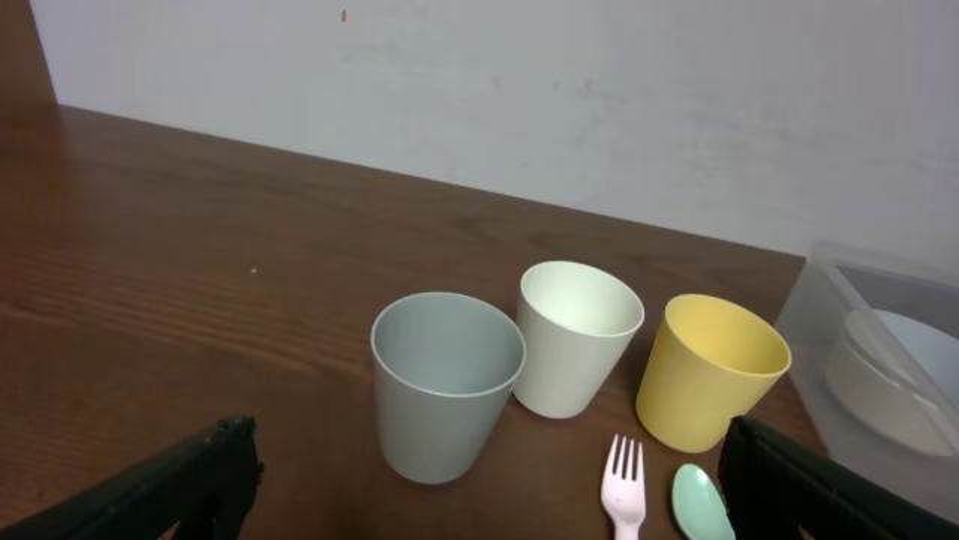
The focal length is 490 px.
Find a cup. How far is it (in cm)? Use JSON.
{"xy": [444, 339], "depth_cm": 28.6}
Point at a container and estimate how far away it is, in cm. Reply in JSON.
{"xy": [866, 323], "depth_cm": 32.1}
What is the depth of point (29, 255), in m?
0.357
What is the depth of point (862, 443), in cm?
31.5
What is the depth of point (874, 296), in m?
0.415
